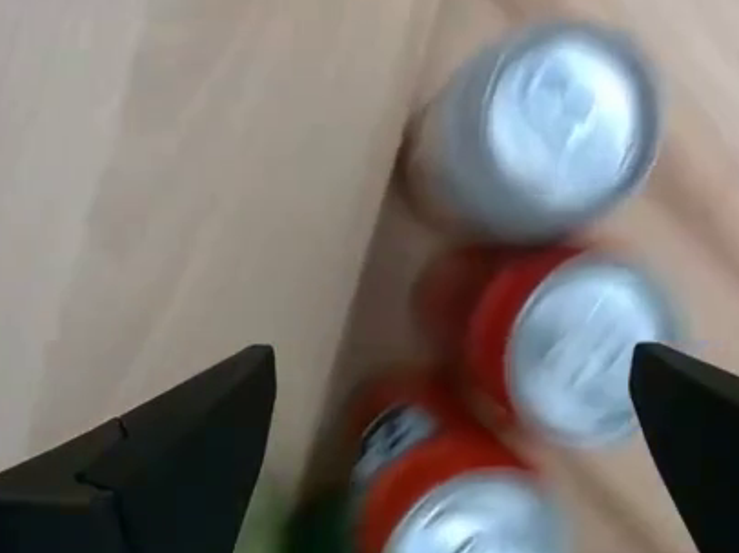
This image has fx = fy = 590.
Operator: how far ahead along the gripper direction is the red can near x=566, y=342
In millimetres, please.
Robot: 53 millimetres
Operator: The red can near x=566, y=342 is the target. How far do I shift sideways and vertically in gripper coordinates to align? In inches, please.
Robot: 1.4 inches to the right; 0.9 inches down
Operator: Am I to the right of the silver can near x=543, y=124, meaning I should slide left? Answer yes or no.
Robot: no
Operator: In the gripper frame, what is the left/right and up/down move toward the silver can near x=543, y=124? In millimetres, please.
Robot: 28 millimetres to the right; 34 millimetres up
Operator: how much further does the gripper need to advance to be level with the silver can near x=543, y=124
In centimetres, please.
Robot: 7.3 centimetres
